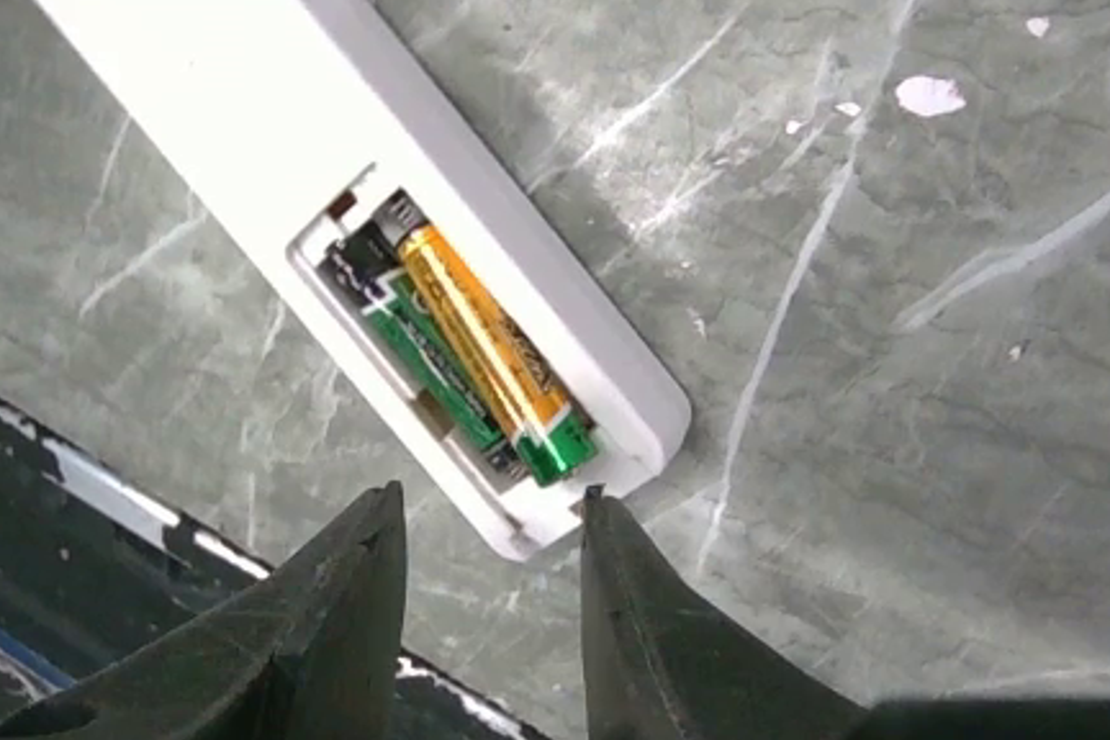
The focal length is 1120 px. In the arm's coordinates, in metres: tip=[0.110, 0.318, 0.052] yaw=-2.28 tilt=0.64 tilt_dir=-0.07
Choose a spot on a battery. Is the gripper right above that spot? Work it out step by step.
Battery: pixel (522, 391)
Where the gripper would land: (553, 450)
Gap right in the picture ≈ -0.005 m
Gap up in the picture ≈ 0.009 m
Picture right, in the arm's axes = (cos(yaw), sin(yaw)) = (cos(-2.28), sin(-2.28)) = (-0.651, -0.759)
Picture up, in the arm's axes = (-sin(yaw), cos(yaw)) = (0.759, -0.651)
Move = gap right · picture right + gap up · picture up = -0.005 · (-0.651, -0.759) + 0.009 · (0.759, -0.651) = (0.010, -0.002) m
Target = tip + move = (0.110, 0.318) + (0.010, -0.002) = (0.120, 0.316) m
Distance to move = √(0.010² + (-0.002)²) = 0.010 m
Lined up (within 0.02 m)? 0.010 < 0.02, so yes
